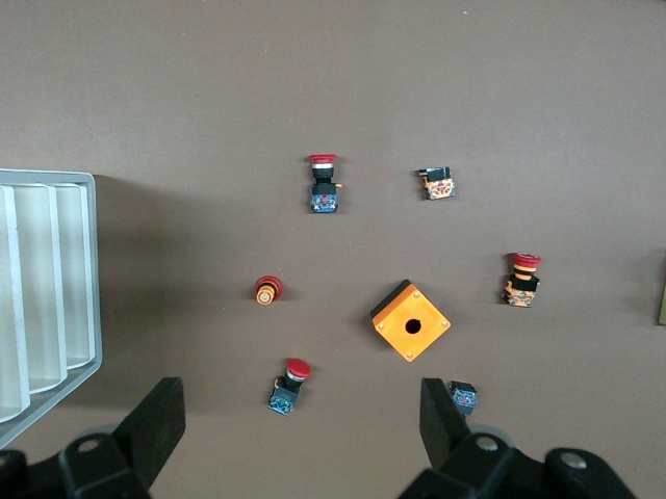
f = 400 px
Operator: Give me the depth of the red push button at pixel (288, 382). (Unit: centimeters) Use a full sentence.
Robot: The z-distance from the camera to the red push button at pixel (288, 382) is 59.2 centimeters.
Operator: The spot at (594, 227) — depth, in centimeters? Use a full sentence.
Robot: The distance between the lens and the spot at (594, 227) is 58.9 centimeters.
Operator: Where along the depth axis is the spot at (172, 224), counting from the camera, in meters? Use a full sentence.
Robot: Looking through the camera, the spot at (172, 224) is about 0.566 meters away.
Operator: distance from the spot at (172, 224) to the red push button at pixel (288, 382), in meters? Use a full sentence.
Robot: Taking depth into account, the spot at (172, 224) and the red push button at pixel (288, 382) are 0.283 meters apart.
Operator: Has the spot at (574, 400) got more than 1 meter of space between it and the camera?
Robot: No.
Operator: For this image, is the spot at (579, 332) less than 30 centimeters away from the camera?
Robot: No.
